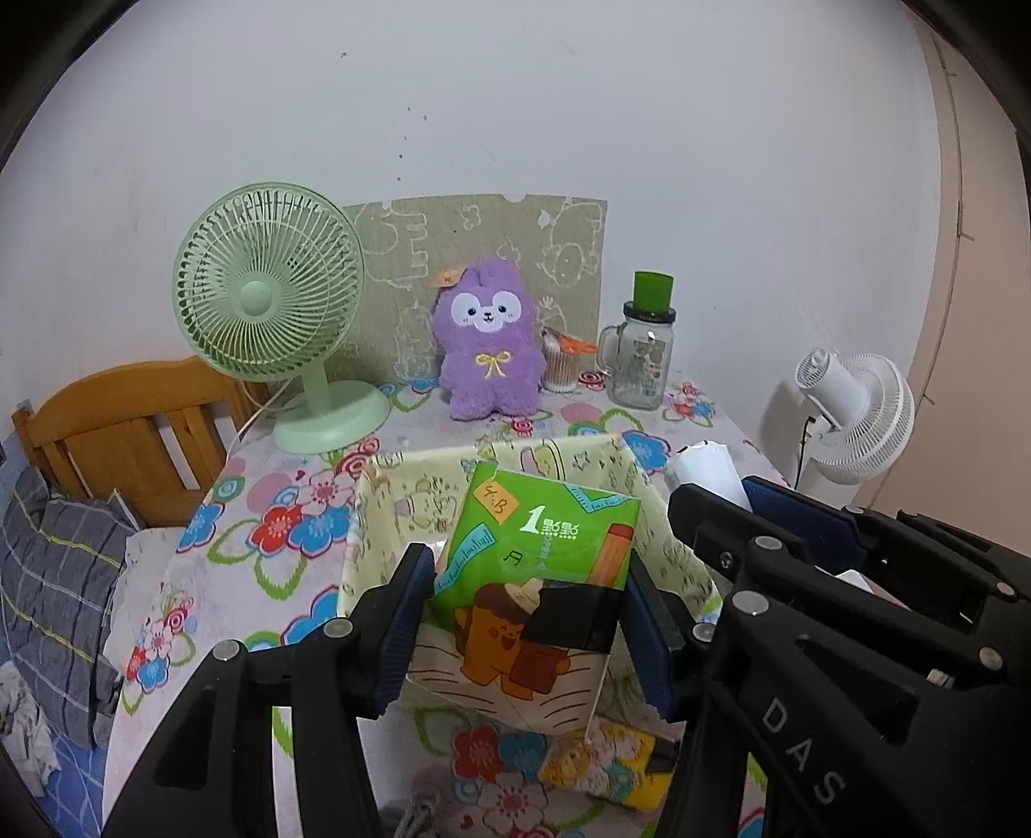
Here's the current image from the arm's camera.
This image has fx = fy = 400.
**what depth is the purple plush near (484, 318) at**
Approximately 48.9 centimetres.

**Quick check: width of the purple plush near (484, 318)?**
Approximately 11.9 centimetres.

